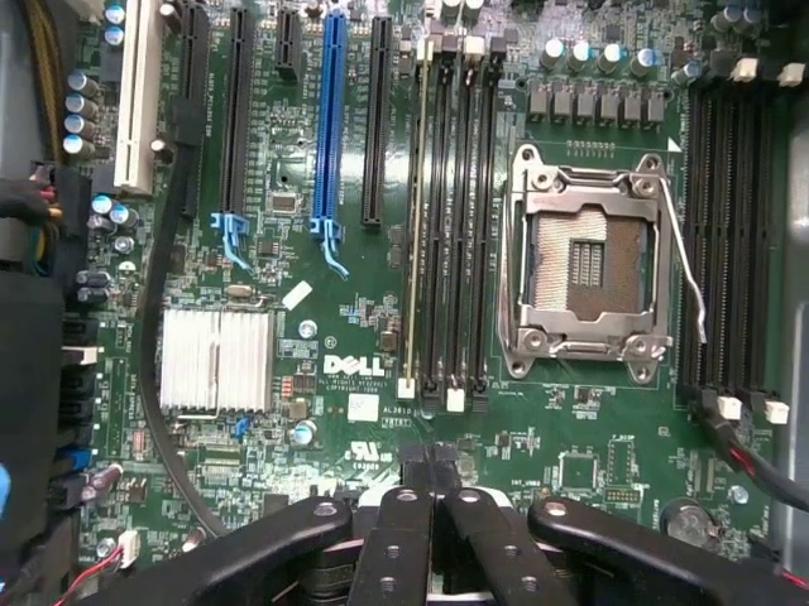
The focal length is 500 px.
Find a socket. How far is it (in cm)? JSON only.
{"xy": [588, 259], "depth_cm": 22.0}
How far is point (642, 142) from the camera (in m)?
0.223
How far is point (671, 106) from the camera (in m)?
0.224
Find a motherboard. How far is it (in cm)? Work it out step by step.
Location: (607, 442)
Edges: (85, 282), (778, 282)
Size in the image = 778 - 85 = 693 px
True size ≈ 30.4 cm
Distance = focal length × true size / size in the image = 500 × 30.4 / 693 = 21.9 cm
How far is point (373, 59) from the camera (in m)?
0.213
